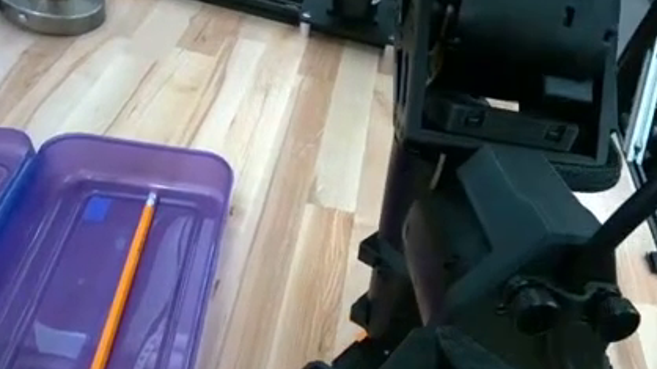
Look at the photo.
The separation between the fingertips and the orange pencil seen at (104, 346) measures 29.1 cm.
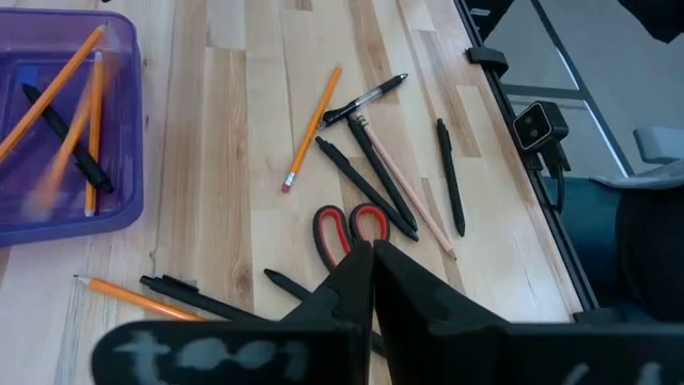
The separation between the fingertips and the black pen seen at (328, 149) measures 25.4 cm.
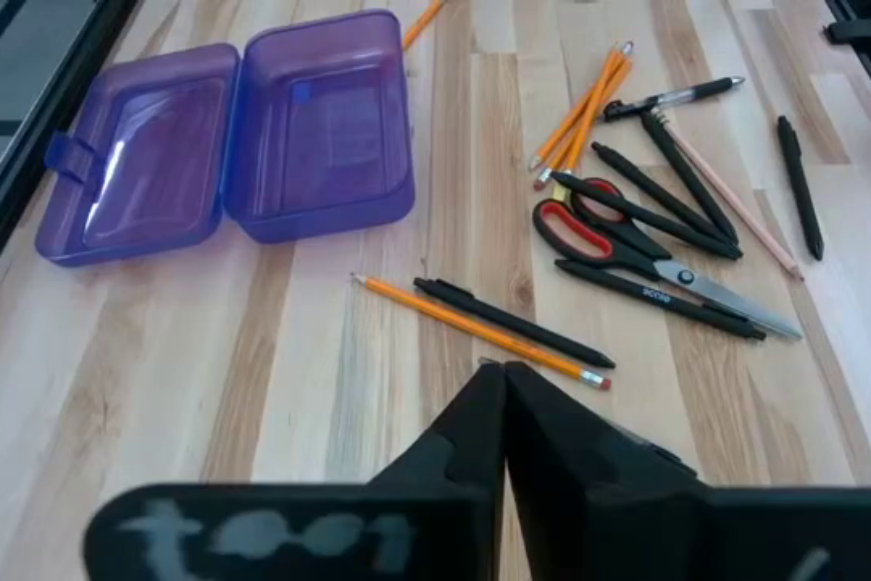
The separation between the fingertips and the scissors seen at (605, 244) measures 28.9 cm.
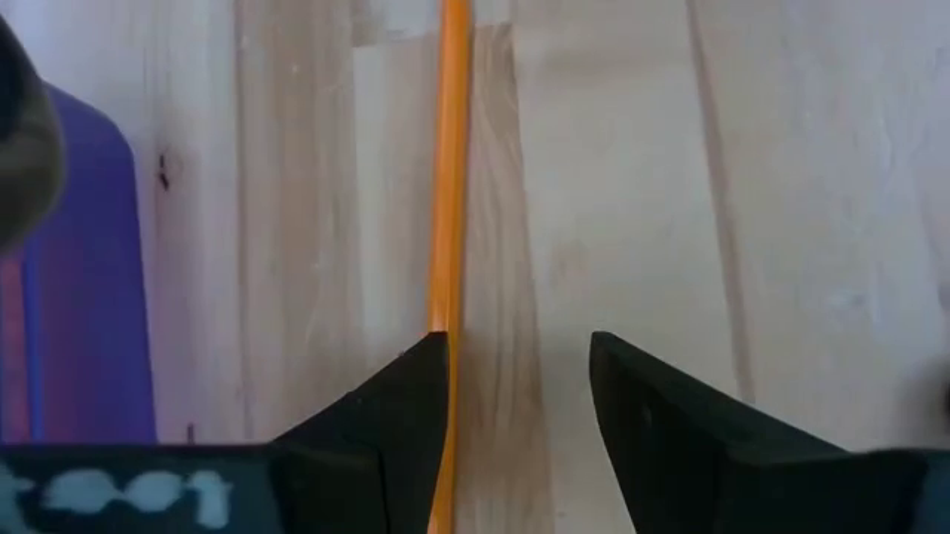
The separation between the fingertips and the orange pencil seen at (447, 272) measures 2.7 cm.
